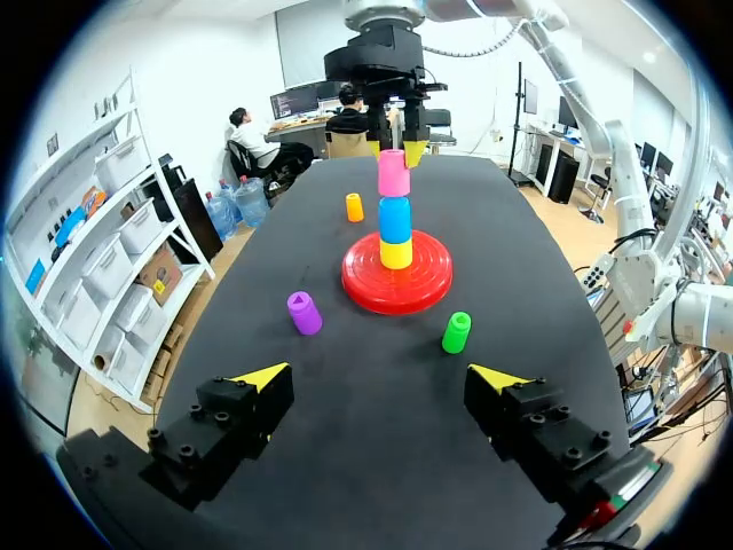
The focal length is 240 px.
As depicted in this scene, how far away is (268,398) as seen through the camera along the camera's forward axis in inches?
3.09

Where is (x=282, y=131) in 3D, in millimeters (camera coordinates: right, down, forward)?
(-999, -1556, 2030)

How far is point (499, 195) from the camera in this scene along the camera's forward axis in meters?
0.546

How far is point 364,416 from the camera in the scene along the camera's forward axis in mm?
228

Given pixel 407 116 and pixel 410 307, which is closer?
pixel 407 116

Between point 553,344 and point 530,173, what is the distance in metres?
2.655

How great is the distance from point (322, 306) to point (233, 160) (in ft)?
7.783

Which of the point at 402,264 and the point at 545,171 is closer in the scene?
the point at 402,264

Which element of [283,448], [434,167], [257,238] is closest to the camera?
[283,448]

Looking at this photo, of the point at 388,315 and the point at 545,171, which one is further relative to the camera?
the point at 545,171

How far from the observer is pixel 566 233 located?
1.425 m

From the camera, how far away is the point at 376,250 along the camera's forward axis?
38.5 centimetres

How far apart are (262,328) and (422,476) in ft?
0.926

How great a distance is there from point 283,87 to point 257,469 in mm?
3857

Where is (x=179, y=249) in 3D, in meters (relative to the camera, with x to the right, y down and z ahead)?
(-1.489, -0.232, 1.345)

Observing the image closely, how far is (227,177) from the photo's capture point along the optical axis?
76.16 inches

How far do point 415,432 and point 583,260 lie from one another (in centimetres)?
173.3

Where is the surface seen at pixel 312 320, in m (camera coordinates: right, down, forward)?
(-0.084, 0.051, 0.297)

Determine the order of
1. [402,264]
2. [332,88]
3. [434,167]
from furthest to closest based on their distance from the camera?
[332,88] → [434,167] → [402,264]

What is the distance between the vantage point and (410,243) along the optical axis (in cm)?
33.0

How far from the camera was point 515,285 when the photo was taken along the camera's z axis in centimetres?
33.7

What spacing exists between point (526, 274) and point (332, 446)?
0.378 meters

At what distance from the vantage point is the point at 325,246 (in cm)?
44.4
